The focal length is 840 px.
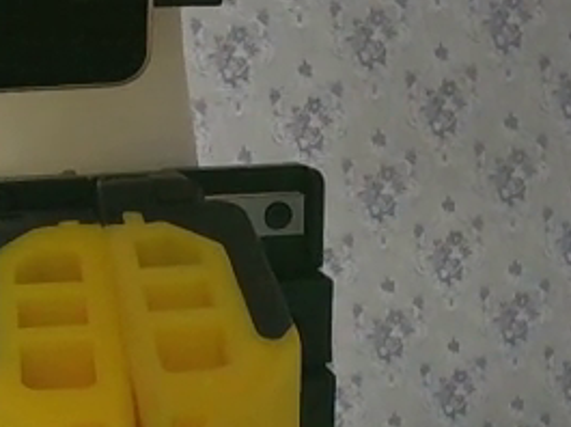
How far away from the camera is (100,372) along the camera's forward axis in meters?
0.111

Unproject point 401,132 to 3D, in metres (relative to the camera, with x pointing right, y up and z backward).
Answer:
(0.096, 0.067, -0.756)

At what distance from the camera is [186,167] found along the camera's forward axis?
17.4 cm

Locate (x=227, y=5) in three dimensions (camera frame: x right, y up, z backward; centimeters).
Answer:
(-5.0, 17.0, -71.1)

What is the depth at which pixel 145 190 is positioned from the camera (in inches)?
6.07

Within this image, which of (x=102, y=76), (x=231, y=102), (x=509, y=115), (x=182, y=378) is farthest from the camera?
(x=509, y=115)

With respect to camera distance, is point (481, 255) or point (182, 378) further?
point (481, 255)

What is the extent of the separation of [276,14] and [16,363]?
639mm

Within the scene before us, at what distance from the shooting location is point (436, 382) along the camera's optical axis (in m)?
0.796

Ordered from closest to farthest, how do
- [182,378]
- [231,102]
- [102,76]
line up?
1. [182,378]
2. [102,76]
3. [231,102]

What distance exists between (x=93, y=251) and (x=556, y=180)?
2.323ft

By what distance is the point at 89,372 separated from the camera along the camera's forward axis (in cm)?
11.3

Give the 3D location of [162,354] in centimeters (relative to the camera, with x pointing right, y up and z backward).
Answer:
(-1.8, -2.0, -11.8)

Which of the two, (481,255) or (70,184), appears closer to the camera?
(70,184)

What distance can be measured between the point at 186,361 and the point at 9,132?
6.6cm

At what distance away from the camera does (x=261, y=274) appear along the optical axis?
13.4 centimetres

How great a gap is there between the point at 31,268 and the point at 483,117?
0.677 metres

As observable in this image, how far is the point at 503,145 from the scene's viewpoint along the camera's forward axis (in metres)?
0.776

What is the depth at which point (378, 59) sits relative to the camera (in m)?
0.743

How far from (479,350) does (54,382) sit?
2.382ft

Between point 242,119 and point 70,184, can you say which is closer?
point 70,184

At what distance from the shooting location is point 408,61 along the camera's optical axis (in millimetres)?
749

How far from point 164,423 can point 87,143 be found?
7.6 cm
